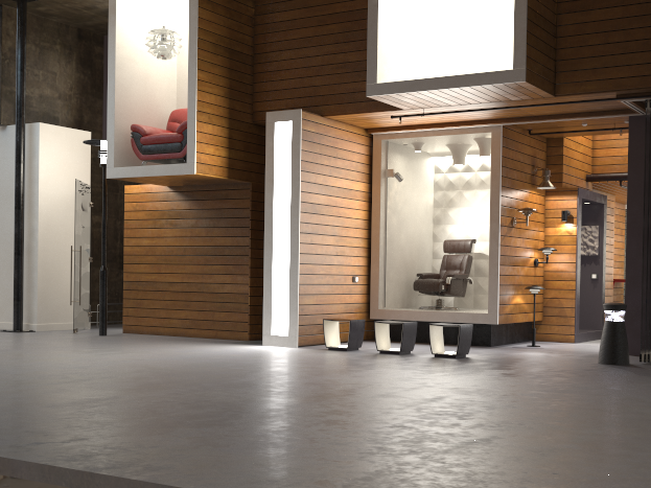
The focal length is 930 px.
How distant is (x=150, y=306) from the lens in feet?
46.3

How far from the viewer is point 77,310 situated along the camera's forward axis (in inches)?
564

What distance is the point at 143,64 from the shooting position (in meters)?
13.5

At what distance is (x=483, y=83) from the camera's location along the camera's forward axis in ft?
33.4

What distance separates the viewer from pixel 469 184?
14458 millimetres

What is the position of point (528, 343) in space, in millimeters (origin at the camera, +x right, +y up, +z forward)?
(2976, -1456, 13377)

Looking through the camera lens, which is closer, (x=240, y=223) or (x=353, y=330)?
(x=353, y=330)

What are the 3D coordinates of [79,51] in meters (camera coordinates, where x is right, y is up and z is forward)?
(-4.16, 3.26, 16.27)

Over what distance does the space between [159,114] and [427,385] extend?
7.32 m

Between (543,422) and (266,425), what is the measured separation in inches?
70.8

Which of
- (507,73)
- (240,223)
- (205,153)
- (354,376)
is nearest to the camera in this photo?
(354,376)

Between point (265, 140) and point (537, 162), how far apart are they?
407 centimetres

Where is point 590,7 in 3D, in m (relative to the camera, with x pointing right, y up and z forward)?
(3.02, 2.69, 10.50)

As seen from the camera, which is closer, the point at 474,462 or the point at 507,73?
the point at 474,462

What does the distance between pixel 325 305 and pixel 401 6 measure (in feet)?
13.1

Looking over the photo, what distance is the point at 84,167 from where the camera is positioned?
15.3 meters

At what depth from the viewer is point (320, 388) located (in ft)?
25.2

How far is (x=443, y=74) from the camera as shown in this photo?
40.7ft

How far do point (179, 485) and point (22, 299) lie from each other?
11100 mm

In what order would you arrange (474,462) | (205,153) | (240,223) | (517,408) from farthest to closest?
(240,223)
(205,153)
(517,408)
(474,462)

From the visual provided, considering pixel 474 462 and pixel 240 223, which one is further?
pixel 240 223

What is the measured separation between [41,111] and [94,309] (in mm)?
3470

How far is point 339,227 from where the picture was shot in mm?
12833
